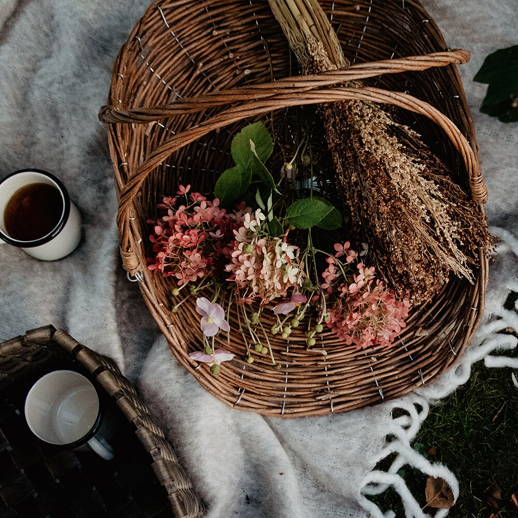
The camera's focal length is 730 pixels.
**Ignore everything else; how wide is the white ceramic mug at 67,413?
A: 12.4 centimetres
B: 5.2 centimetres
C: 3.4 centimetres
D: 8.1 centimetres**
D: 8.1 centimetres

**Tell me the actual length of the white ceramic mug at 67,413.
A: 11.6 centimetres
B: 5.6 centimetres
C: 2.7 centimetres
D: 1.3 centimetres**
A: 11.6 centimetres

**Determine the physical width of the dark tea in mug at 33,211.
A: 7.3 centimetres
B: 4.0 centimetres**
A: 7.3 centimetres

**Please estimate how far the cup rim at 87,434 lies from the green leaf at 310,213.
A: 32.1 centimetres
B: 62.0 centimetres**
A: 32.1 centimetres

**How wide does the hand have to open to take the cup rim at 87,434?
A: 8.2 centimetres
B: 3.9 centimetres**
A: 8.2 centimetres

**How wide is the pink hydrangea bloom at 191,237 where the fingers would close on it?
A: 9.2 centimetres
B: 17.3 centimetres
C: 32.4 centimetres
D: 60.8 centimetres**
A: 9.2 centimetres

